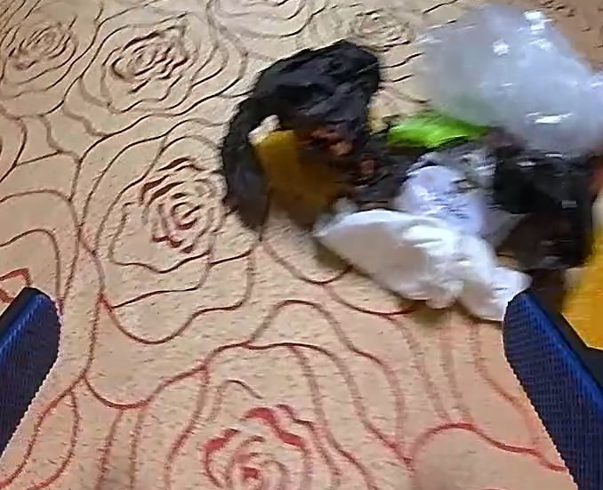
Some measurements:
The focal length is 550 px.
The point at (409, 84) lies at roughly 33.9 centimetres from the camera.
The depth at the point at (596, 339) is 19.5 centimetres.
The depth of the point at (315, 56) is 22.4 centimetres.
Judging by eye, the point at (8, 262) is 24.3 centimetres from the camera.
From the camera's viewpoint, the closer of the point at (567, 147) and the point at (554, 477) is the point at (554, 477).
The point at (397, 229) appears at a camera distance of 21.3 centimetres.
The straight-line distance between the point at (409, 84) and the point at (596, 339) is 20.9 centimetres.
